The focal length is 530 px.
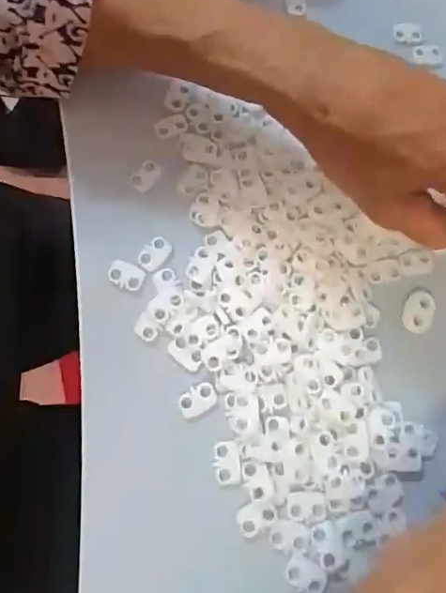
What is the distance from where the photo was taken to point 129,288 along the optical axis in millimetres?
278

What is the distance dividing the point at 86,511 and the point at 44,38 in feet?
0.725

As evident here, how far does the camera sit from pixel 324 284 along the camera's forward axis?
28.1cm

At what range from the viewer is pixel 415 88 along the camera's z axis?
20.3 centimetres

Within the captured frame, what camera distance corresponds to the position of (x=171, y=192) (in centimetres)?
28.3

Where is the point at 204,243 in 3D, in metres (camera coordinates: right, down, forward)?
(-0.010, -0.030, 0.282)

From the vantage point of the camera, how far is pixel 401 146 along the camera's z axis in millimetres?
204

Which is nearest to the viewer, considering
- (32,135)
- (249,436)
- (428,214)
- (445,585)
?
(445,585)

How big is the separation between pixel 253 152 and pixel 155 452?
15.8 cm

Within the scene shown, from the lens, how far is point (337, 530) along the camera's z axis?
0.906 ft

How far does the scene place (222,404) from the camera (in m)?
0.277

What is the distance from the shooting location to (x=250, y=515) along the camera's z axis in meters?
0.271

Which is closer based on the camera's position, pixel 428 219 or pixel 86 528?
pixel 428 219

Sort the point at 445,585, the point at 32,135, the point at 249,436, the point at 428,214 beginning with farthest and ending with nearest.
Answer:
the point at 32,135 > the point at 249,436 > the point at 428,214 > the point at 445,585

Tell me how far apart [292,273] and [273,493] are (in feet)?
0.335

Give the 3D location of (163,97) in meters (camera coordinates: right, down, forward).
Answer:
(-0.034, -0.113, 0.286)

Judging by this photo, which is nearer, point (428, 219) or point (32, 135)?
point (428, 219)

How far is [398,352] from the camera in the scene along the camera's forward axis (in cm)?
28.7

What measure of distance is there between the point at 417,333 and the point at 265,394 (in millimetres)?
85

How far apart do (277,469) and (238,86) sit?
18.0 centimetres

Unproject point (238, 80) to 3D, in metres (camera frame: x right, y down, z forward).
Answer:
(0.007, -0.095, 0.220)

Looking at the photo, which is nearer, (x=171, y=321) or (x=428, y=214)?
(x=428, y=214)

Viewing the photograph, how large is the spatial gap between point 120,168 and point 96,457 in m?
0.142
